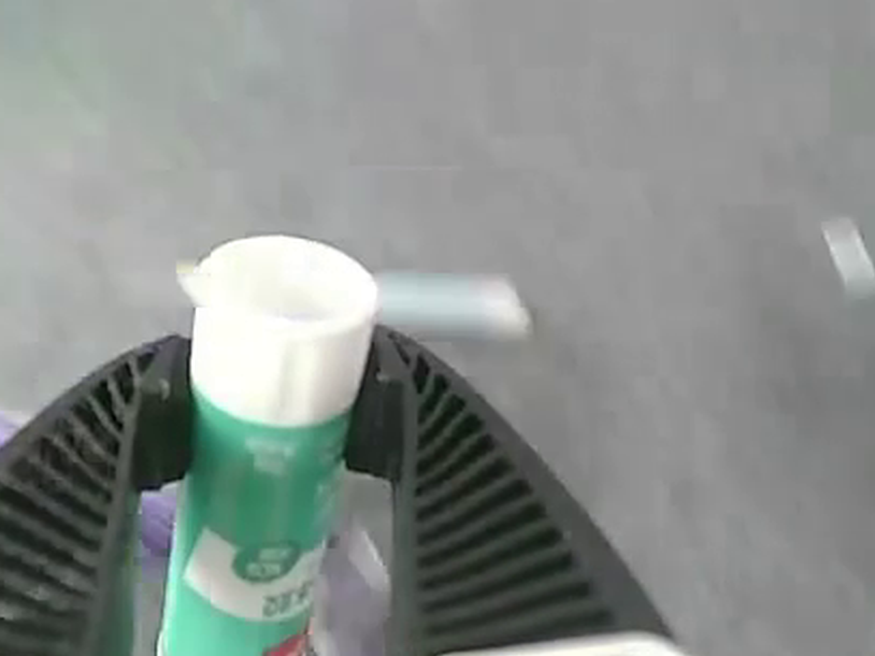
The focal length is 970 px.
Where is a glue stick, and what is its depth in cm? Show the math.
Pixel: (261, 487)
Edges: (186, 475), (340, 487)
Apparent size = √((340 - 186)² + (487 - 475)²) = 154 px
True size ≈ 2.1 cm
Distance from the camera = focal length · true size / apparent size = 970 · 2.1 / 154 = 13.2 cm
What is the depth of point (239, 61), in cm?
50.9
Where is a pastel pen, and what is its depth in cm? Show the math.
Pixel: (443, 304)
Edges: (451, 337), (455, 273)
Apparent size = √((455 - 451)² + (337 - 273)²) = 64 px
True size ≈ 2.8 cm
Distance from the camera = focal length · true size / apparent size = 970 · 2.8 / 64 = 42.4 cm
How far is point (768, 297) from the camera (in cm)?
37.7
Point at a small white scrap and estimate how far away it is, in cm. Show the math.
Pixel: (850, 252)
Edges: (834, 219), (866, 294)
Apparent size = √((866 - 834)² + (294 - 219)²) = 82 px
True size ≈ 3.2 cm
Distance from the camera = focal length · true size / apparent size = 970 · 3.2 / 82 = 37.9 cm
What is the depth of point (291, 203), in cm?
45.3
